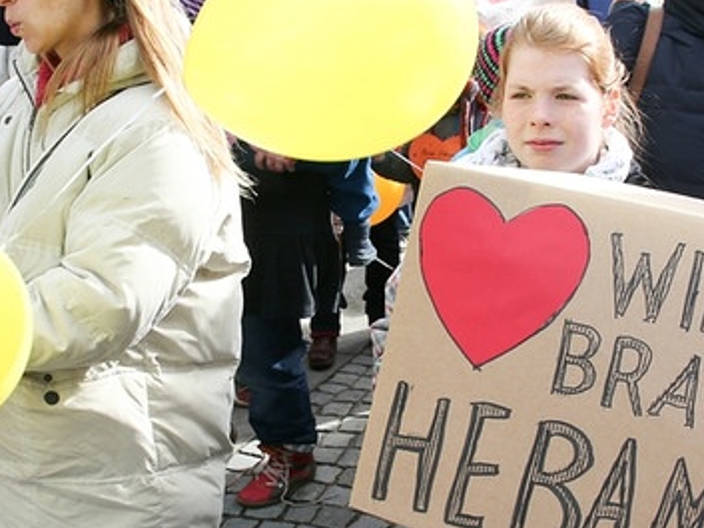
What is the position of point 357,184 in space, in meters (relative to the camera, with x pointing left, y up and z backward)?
(-0.02, 0.29, -4.66)

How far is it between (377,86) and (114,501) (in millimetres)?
1025

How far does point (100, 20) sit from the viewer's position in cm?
271

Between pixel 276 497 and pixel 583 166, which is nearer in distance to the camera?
pixel 583 166

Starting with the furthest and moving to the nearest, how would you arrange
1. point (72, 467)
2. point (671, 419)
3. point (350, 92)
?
point (72, 467) > point (350, 92) > point (671, 419)

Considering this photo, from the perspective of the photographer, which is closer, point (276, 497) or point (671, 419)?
point (671, 419)

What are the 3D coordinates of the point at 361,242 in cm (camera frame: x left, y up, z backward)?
(-4, 9, -513)

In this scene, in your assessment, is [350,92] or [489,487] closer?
[489,487]

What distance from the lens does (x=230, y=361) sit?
2.77 metres

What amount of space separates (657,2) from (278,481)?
206 centimetres

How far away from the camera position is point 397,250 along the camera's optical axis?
6.30 meters

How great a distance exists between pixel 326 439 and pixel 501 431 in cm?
342

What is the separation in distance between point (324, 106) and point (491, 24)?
3.63m

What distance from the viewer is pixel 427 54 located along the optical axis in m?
2.07

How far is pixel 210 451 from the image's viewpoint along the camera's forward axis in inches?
107

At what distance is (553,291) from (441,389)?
190 millimetres

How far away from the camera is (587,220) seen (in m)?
1.59

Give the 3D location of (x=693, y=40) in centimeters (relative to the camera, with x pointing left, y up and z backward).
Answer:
(-90, 59, -335)

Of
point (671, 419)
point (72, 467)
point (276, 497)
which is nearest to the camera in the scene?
point (671, 419)

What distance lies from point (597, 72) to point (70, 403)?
1.28 metres

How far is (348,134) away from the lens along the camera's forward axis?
2.11m

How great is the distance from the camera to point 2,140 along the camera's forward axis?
2.82m

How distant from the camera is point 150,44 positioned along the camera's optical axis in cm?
265
